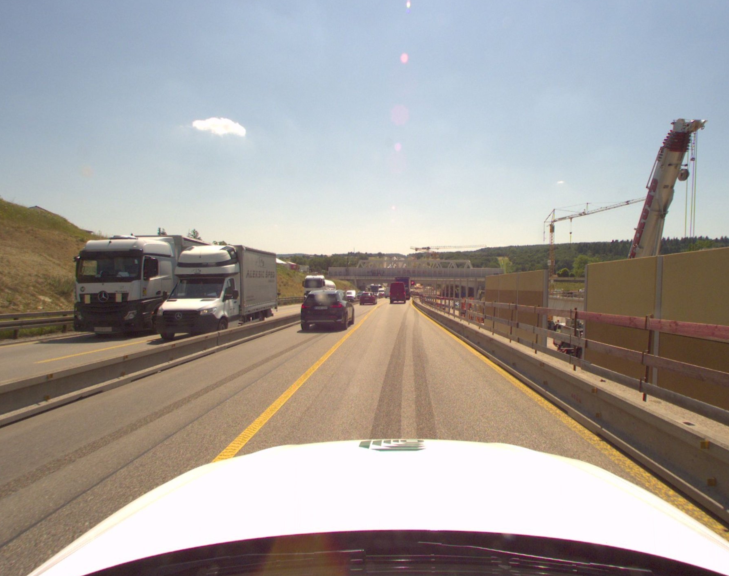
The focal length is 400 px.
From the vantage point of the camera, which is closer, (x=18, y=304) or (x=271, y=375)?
(x=271, y=375)

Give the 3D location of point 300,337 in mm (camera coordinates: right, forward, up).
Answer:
(-2140, 13721, -1681)

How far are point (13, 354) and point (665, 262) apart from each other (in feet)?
63.4

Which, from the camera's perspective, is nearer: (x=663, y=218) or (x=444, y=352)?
(x=444, y=352)

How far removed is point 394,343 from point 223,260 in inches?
283

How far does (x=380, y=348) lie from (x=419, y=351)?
3.88 feet

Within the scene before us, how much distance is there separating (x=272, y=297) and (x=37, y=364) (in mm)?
9946

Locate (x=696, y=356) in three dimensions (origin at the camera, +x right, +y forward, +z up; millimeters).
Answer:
(9448, 10765, -1920)

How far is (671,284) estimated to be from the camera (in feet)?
39.3

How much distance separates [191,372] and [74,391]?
6.95 ft

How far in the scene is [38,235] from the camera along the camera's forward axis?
2809 cm

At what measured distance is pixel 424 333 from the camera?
1463cm

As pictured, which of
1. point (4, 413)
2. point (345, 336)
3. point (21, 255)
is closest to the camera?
point (4, 413)

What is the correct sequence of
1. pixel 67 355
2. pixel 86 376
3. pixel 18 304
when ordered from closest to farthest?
pixel 86 376 → pixel 67 355 → pixel 18 304

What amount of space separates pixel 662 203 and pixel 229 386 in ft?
76.9

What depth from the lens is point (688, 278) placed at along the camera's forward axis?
11.2m

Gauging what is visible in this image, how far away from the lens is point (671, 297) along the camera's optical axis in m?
12.0

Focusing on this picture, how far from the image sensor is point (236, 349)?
11.1m

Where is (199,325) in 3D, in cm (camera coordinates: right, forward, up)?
(-540, 1343, -122)

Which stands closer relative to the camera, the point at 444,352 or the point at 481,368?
the point at 481,368

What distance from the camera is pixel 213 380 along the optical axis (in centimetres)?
729

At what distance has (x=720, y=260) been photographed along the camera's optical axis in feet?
33.1

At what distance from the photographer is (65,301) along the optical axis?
22.3 meters
